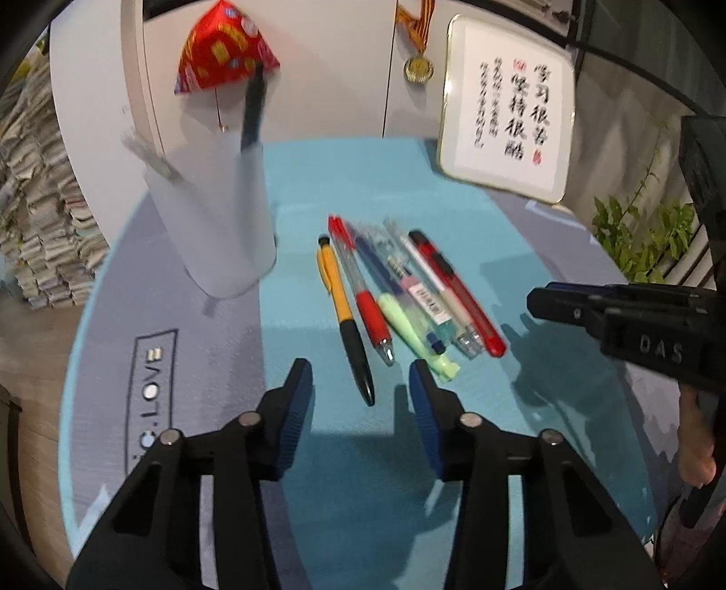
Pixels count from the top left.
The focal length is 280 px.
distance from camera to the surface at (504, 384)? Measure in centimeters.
15.5 centimeters
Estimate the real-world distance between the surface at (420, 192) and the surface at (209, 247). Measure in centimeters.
22.2 centimeters
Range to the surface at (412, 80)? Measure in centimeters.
46.0 centimeters
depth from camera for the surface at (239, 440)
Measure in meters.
0.066 meters
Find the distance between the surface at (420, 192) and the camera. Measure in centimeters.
28.4 centimeters
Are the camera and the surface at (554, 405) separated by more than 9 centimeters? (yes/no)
yes
